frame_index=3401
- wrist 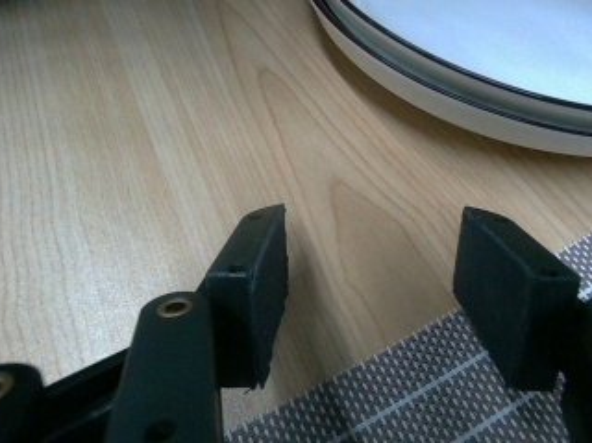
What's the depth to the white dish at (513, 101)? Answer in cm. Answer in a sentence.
The z-distance from the camera to the white dish at (513, 101) is 9.1 cm.

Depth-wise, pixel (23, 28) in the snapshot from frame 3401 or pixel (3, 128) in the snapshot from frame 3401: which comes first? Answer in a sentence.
Looking at pixel (23, 28) in the snapshot from frame 3401 and pixel (3, 128) in the snapshot from frame 3401, what sits nearer the lens is pixel (3, 128) in the snapshot from frame 3401.

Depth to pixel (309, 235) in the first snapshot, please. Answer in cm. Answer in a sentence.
The depth of pixel (309, 235) in the first snapshot is 11.7 cm.

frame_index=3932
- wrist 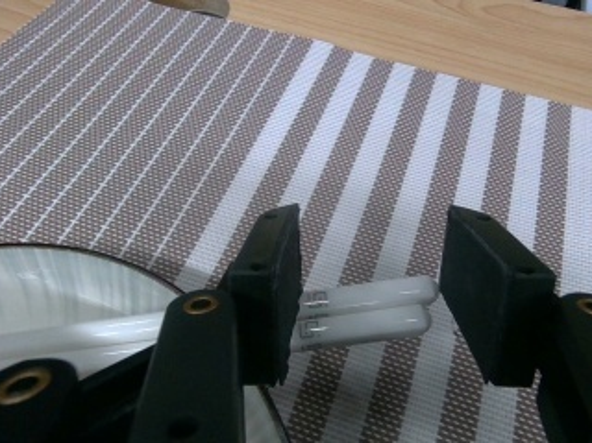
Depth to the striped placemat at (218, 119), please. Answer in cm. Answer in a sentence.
The distance between the lens and the striped placemat at (218, 119) is 19.1 cm.

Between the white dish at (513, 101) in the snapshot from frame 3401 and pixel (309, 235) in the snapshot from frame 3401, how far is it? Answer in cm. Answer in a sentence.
The white dish at (513, 101) in the snapshot from frame 3401 lies at a distance from pixel (309, 235) in the snapshot from frame 3401 of about 6.3 cm.

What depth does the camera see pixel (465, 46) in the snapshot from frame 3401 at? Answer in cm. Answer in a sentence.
Seen from the camera, pixel (465, 46) in the snapshot from frame 3401 lies at a depth of 14.3 cm.

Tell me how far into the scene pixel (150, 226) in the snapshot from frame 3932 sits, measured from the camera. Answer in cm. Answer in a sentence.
Measured from the camera, pixel (150, 226) in the snapshot from frame 3932 is 16.4 cm away.

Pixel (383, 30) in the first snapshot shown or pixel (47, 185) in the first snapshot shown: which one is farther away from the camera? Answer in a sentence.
Checking pixel (383, 30) in the first snapshot shown against pixel (47, 185) in the first snapshot shown, the farther from the camera turns out to be pixel (47, 185) in the first snapshot shown.

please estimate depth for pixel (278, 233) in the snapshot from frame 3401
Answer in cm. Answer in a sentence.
The distance between the camera and pixel (278, 233) in the snapshot from frame 3401 comes out to 8.6 cm.

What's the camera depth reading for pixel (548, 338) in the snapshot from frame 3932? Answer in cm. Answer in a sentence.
The estimated depth of pixel (548, 338) in the snapshot from frame 3932 from the camera is 6.7 cm.

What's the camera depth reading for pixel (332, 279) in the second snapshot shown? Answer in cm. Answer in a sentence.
Pixel (332, 279) in the second snapshot shown has a depth from the camera of 14.8 cm.

